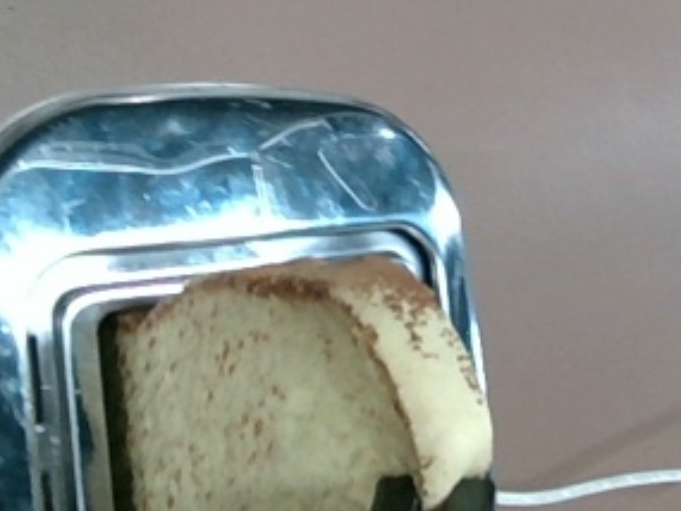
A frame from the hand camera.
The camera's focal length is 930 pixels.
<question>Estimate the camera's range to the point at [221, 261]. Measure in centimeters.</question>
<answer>roughly 24.9 centimeters</answer>
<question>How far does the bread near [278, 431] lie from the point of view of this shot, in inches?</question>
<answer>roughly 7.5 inches</answer>
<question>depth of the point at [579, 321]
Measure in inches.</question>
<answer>roughly 22.1 inches</answer>
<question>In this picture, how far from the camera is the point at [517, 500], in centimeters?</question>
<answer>roughly 52.2 centimeters</answer>
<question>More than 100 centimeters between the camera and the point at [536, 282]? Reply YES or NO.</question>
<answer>NO</answer>
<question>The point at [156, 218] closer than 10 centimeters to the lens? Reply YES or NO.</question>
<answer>NO</answer>
